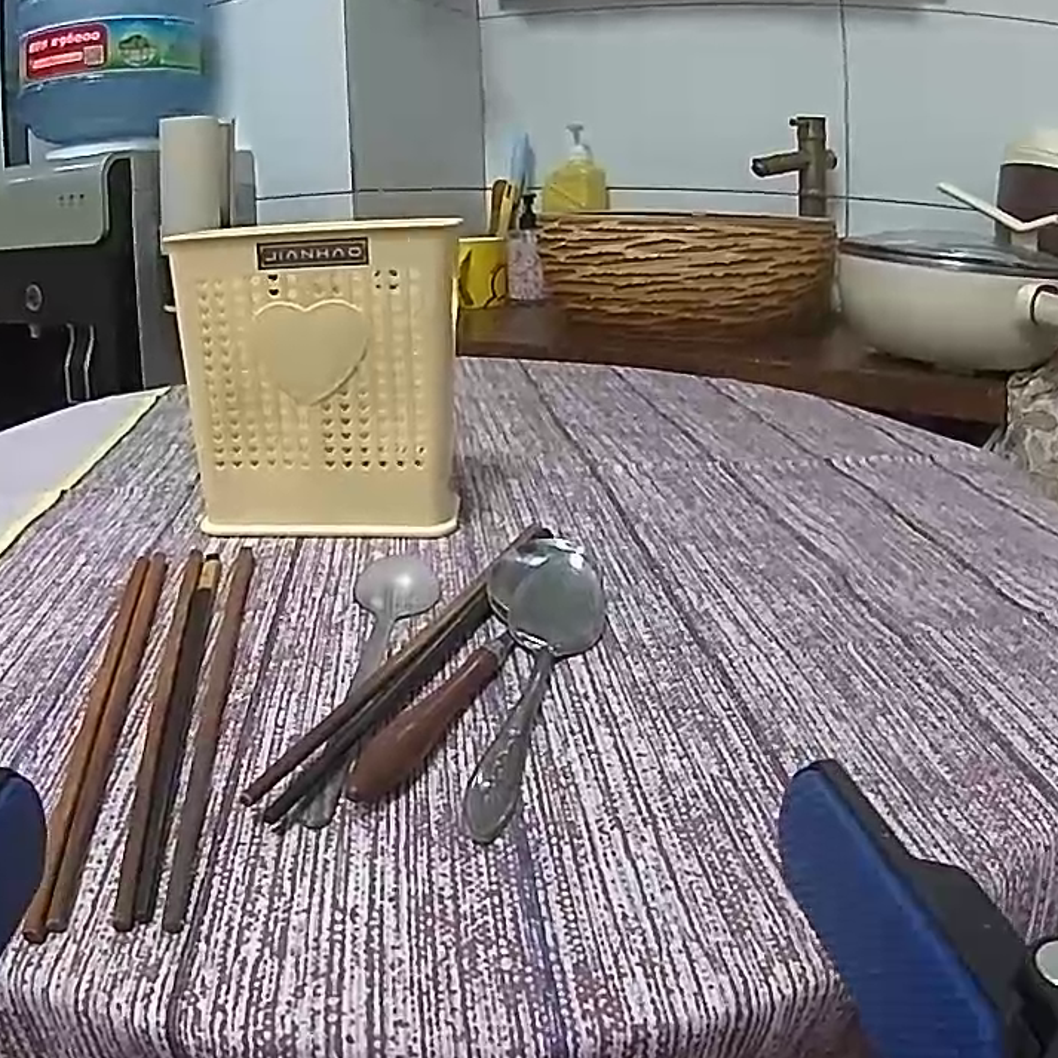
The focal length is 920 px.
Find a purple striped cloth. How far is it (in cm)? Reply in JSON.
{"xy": [484, 1037], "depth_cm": 17.2}
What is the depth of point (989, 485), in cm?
49.3
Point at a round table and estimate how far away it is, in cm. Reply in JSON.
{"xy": [855, 594], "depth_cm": 36.6}
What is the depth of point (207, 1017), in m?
0.18
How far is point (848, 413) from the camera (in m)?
0.67
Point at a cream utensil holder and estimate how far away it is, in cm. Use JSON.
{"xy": [316, 383], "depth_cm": 43.2}
